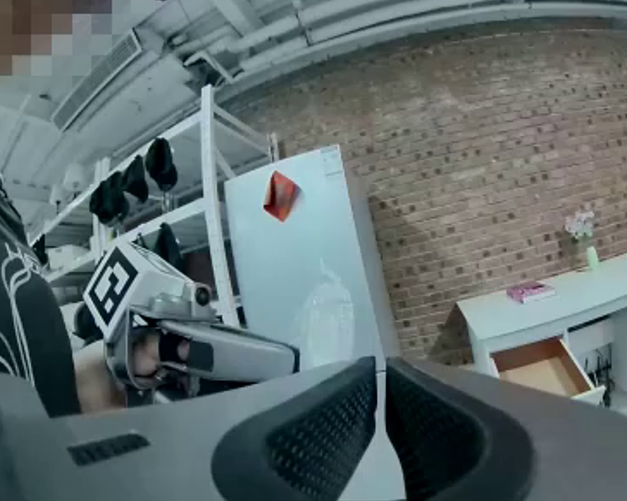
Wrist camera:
camera depth of the spot at pixel 553,154 (metres) ... 1.11
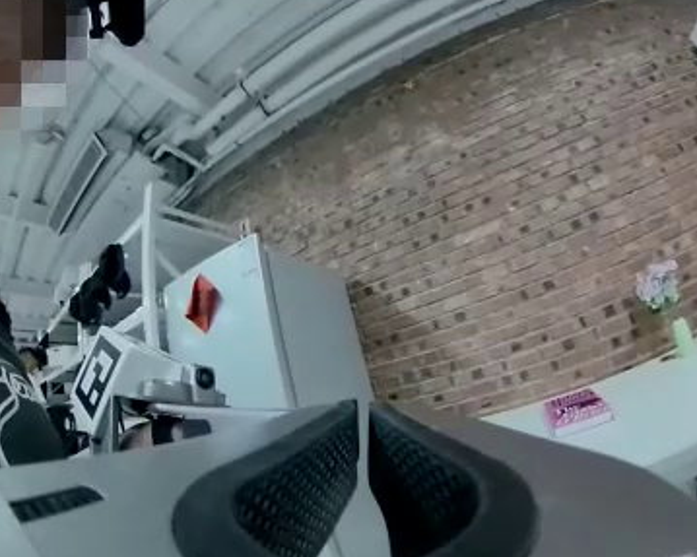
camera depth of the spot at pixel 459,309 (metres) ... 1.21
